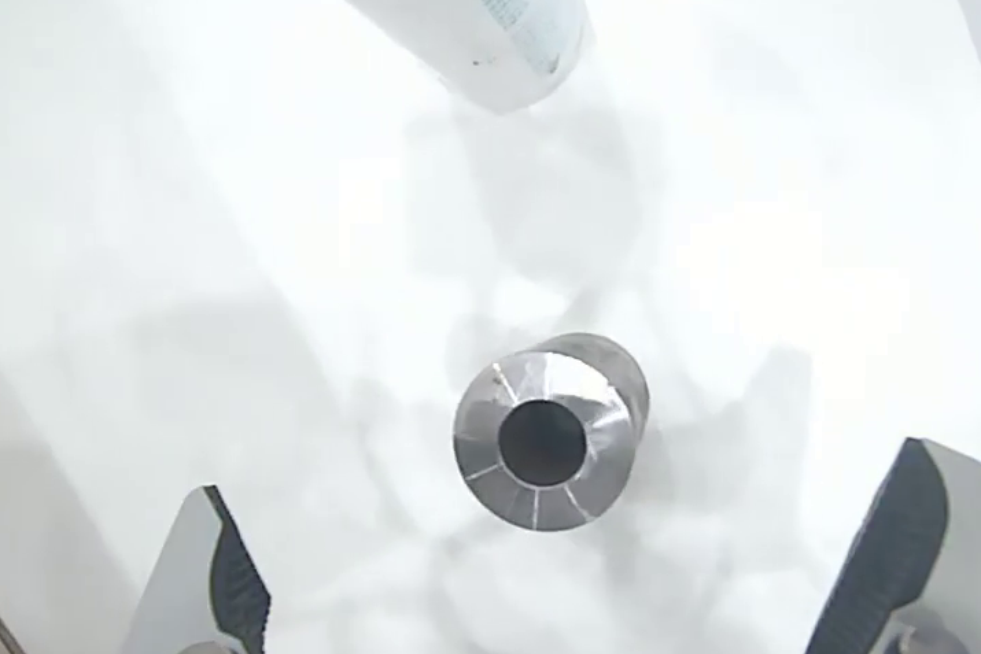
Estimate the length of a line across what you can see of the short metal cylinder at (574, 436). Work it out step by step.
True size: about 3.6 cm
Edges: (461, 400), (636, 456)
Apparent size = sqrt((636 - 461)^2 + (456 - 400)^2) = 184 px
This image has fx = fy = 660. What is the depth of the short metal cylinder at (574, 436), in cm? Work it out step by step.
Depth = focal length * true size / apparent size = 660 * 3.6 / 184 = 12.9 cm
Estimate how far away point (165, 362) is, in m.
0.195
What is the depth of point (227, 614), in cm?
9.0
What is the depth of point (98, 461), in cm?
20.9
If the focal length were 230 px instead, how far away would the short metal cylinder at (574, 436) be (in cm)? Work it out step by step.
Depth = focal length * true size / apparent size = 230 * 3.6 / 184 = 4.5 cm
